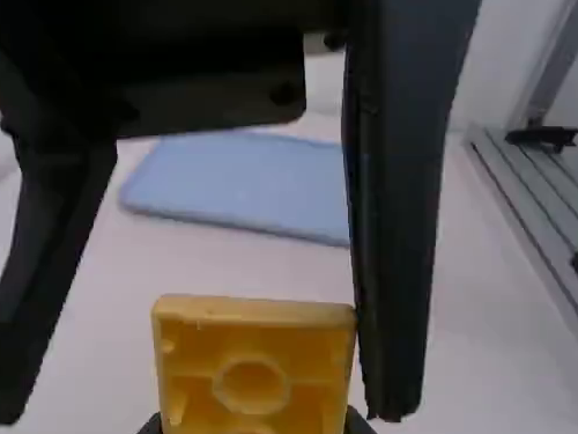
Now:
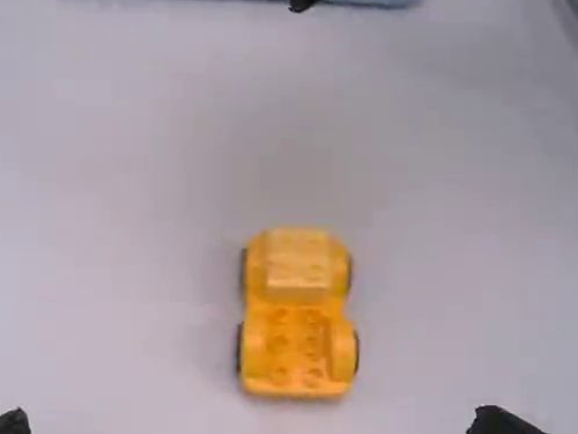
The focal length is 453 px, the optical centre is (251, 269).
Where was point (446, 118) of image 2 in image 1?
[452, 369]
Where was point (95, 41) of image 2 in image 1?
[144, 261]
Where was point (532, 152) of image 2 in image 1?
[532, 412]
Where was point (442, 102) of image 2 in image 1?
[447, 353]
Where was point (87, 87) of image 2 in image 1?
[133, 305]
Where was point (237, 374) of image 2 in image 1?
out of view
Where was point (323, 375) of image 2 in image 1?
out of view
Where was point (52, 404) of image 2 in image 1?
out of view
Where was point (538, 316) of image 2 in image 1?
out of view
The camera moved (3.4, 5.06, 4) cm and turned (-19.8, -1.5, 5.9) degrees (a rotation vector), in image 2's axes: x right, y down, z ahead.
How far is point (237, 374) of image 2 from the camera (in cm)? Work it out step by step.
In image 1: out of view, so can't triangulate
Depth by eye ≈ 24.2 cm
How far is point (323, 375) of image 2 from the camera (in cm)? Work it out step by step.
In image 1: out of view, so can't triangulate
Depth by eye ≈ 21.8 cm
